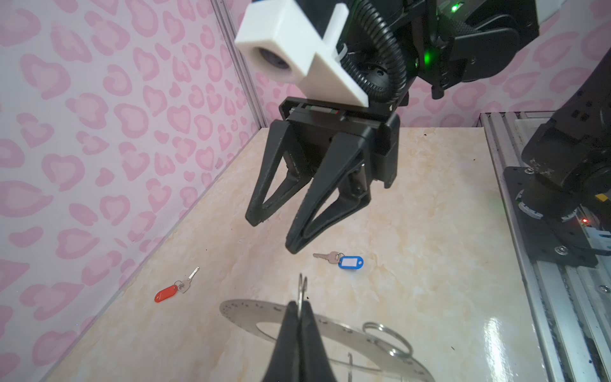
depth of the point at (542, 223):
35.0 centimetres
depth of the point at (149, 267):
50.2 centimetres
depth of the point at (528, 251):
33.3 centimetres
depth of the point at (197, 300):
41.5 centimetres
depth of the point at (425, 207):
43.4 centimetres
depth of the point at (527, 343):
26.8 centimetres
